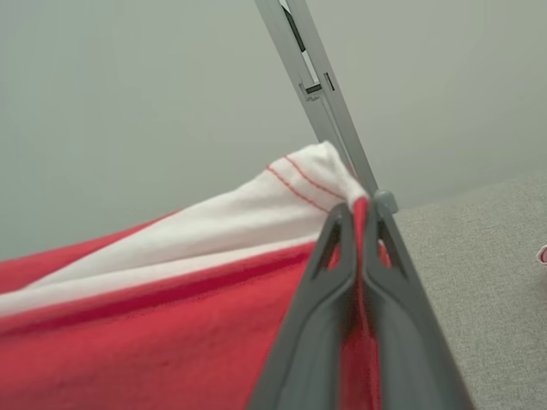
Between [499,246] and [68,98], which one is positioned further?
[68,98]

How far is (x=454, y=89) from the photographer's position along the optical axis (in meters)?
0.712

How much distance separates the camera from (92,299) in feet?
0.415

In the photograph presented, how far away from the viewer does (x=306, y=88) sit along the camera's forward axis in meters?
0.767

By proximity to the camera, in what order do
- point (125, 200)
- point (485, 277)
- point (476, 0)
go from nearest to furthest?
point (485, 277) < point (476, 0) < point (125, 200)

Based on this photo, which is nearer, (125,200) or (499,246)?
(499,246)

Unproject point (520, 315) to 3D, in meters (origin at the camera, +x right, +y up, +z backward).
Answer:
(0.188, -0.086, -0.303)

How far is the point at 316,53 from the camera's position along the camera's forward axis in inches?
28.85

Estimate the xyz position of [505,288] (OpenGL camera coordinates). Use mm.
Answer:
(192, -70, -331)

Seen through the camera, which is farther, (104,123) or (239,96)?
(104,123)

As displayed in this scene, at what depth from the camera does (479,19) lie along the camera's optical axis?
2.115ft

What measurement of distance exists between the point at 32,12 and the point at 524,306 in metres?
0.888

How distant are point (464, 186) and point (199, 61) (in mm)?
558

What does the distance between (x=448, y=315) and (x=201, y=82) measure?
62.3 cm

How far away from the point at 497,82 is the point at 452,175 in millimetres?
196

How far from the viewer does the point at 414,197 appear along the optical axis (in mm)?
831

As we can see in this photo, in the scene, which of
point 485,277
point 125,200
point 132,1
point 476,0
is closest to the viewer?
point 485,277

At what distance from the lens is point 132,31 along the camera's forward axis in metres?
0.773

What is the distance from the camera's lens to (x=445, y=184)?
0.804 meters

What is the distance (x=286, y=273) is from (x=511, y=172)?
795mm

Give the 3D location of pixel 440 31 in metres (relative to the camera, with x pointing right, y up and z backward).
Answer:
(0.280, 0.295, -0.668)

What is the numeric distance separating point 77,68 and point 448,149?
2.325 ft

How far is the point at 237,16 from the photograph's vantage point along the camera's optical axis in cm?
72.5
